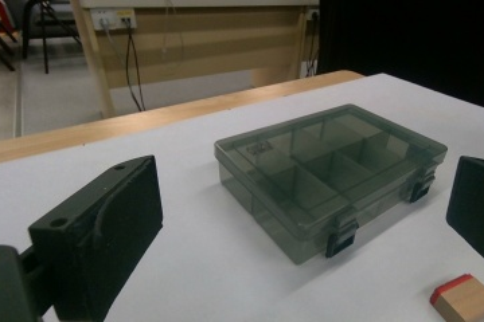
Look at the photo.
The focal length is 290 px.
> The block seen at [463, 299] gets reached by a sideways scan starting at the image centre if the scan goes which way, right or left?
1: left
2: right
2
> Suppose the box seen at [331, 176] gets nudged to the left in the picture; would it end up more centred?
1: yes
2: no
1
